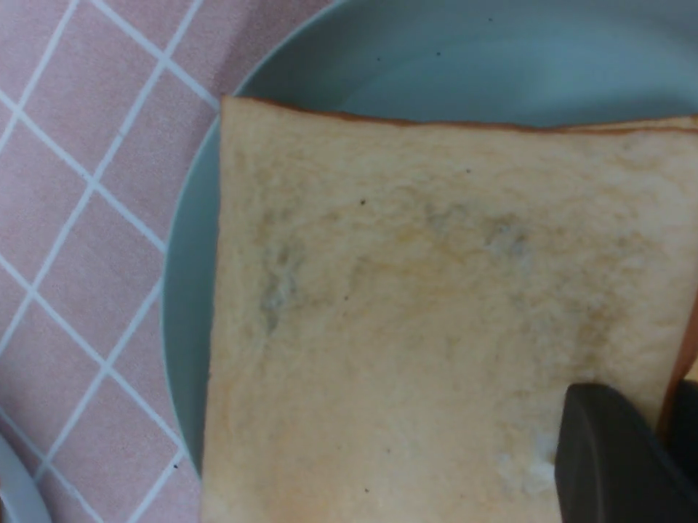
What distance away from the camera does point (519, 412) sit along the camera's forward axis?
0.379 ft

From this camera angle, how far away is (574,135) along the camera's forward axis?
11.0 cm

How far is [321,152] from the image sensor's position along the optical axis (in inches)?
5.15

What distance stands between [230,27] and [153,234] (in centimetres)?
7.2

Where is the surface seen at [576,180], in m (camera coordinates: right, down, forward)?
(0.038, -0.014, 0.109)

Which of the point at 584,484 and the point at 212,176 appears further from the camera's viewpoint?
the point at 212,176

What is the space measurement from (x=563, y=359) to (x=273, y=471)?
0.221 ft

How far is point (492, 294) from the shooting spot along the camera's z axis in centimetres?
11.7

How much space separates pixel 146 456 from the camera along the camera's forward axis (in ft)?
0.741

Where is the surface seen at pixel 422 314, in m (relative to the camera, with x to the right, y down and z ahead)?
(0.014, 0.010, 0.124)

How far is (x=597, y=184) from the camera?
10.8cm

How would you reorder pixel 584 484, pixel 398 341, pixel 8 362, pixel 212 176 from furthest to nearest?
pixel 8 362, pixel 212 176, pixel 398 341, pixel 584 484

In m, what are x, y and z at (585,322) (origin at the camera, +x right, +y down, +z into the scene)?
(0.040, 0.010, 0.109)

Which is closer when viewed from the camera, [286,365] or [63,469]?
[286,365]

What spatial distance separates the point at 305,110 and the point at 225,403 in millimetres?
66

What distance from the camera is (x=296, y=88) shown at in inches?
7.49

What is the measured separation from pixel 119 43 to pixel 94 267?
3.01 inches

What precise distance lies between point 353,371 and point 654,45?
10.4cm

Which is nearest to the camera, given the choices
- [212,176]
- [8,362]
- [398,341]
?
[398,341]

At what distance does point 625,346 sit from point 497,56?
0.318 ft

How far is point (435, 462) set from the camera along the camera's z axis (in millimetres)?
124

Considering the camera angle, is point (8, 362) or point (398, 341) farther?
point (8, 362)

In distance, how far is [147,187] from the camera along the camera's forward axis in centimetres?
22.4
